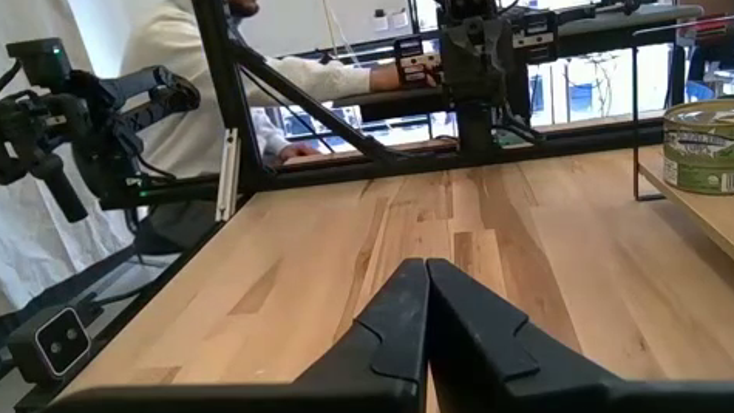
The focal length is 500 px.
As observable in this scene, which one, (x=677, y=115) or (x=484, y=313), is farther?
(x=677, y=115)

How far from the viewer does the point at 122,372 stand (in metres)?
0.410

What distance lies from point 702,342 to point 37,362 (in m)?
0.499

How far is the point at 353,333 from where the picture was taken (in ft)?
0.234

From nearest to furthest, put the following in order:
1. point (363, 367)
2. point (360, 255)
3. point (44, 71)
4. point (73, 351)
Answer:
point (363, 367) < point (73, 351) < point (360, 255) < point (44, 71)

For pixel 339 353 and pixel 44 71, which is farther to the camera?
pixel 44 71

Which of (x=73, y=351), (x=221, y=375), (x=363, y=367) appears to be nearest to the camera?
(x=363, y=367)

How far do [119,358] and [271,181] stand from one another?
405mm

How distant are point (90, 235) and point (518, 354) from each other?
8.826ft

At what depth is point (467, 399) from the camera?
0.241 feet

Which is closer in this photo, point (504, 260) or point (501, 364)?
point (501, 364)

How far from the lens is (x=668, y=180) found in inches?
17.93

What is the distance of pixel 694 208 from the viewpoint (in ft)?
1.326

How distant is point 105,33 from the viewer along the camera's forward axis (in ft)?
8.293

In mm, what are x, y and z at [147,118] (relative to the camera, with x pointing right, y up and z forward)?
(-373, 151, 858)

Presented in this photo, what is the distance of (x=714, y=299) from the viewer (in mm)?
363

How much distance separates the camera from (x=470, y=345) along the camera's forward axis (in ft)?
0.229

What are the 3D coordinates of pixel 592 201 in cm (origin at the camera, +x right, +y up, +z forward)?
(24.6, 0.5, 53.8)

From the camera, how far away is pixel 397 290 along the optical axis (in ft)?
0.291

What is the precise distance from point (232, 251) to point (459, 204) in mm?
270

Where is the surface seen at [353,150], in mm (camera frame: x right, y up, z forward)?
(-22, 93, 829)

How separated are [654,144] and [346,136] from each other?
0.436 metres

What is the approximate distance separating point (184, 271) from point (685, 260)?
0.492 metres
